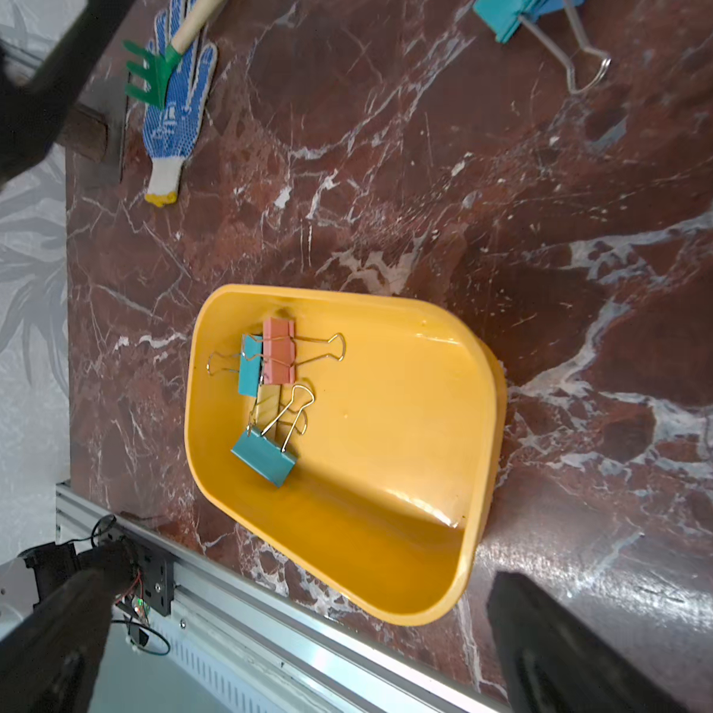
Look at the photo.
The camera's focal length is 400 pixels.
- If the photo were a map with north at the top, would the pink clip near (276, 328) be south of the teal binder clip near (268, 458)?
1. no
2. yes
- 1. no
- Pushing a blind up over this picture from the bottom, which disappears first: the pink clip near (276, 328) or the teal binder clip near (268, 458)?
1. the pink clip
2. the teal binder clip
- 2. the teal binder clip
